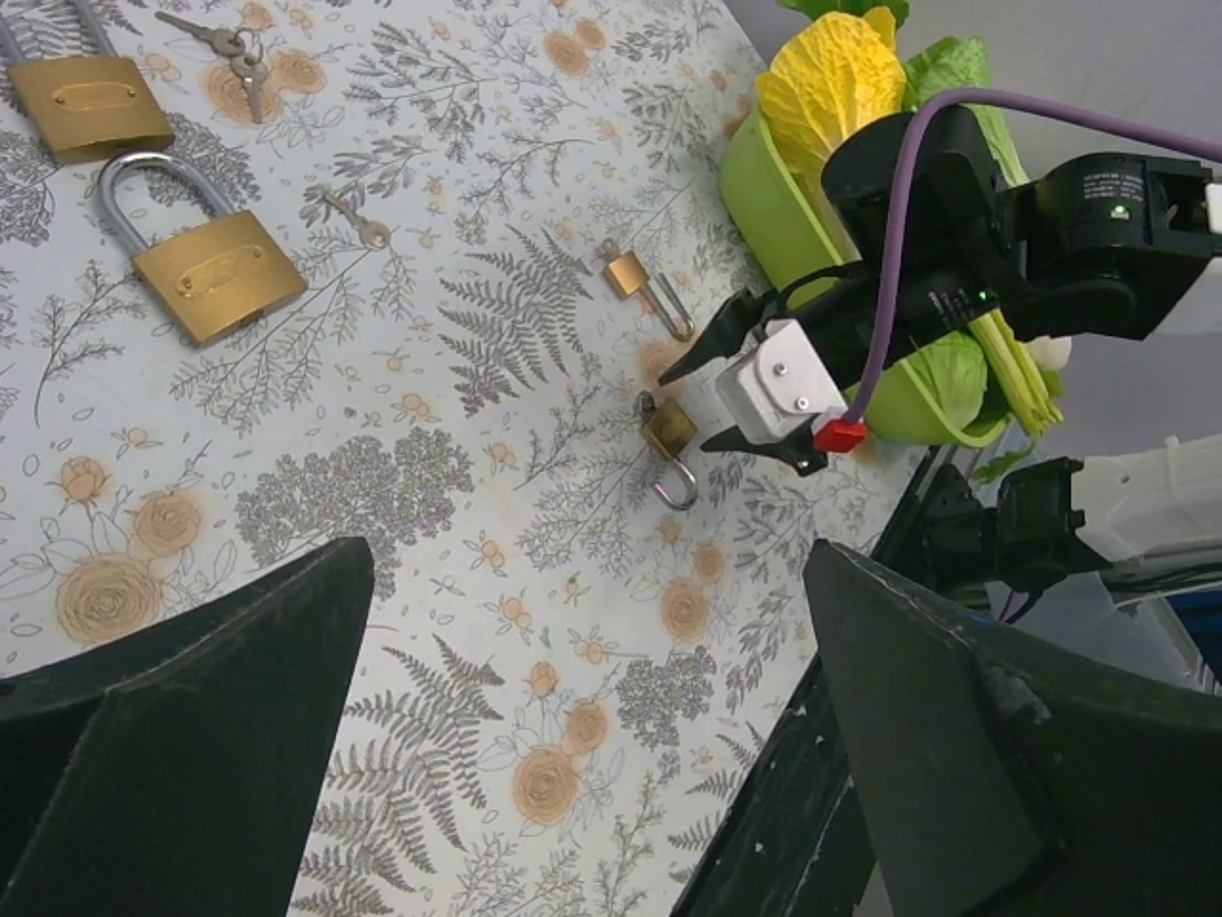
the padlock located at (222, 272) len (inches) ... 4.1
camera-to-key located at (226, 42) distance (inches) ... 16.6
